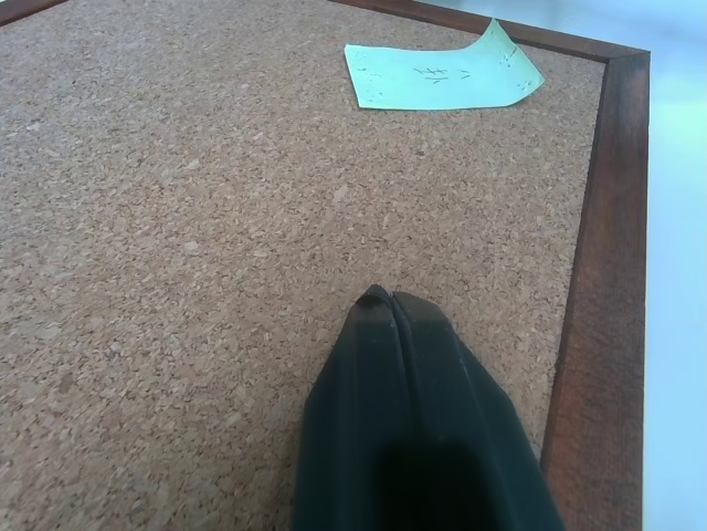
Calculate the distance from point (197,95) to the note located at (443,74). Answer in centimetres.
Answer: 10.1
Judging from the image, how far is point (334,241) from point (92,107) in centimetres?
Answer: 10.9
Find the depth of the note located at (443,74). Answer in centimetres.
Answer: 18.3
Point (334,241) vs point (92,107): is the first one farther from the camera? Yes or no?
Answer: no
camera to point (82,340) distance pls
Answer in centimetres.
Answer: 9.7
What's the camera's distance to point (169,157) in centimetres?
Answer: 13.9
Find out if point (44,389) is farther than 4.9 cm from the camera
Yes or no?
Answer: yes
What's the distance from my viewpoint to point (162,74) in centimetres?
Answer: 17.3
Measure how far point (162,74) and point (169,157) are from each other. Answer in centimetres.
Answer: 5.7
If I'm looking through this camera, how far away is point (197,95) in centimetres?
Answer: 16.3
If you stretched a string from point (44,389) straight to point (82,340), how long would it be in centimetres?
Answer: 1.2
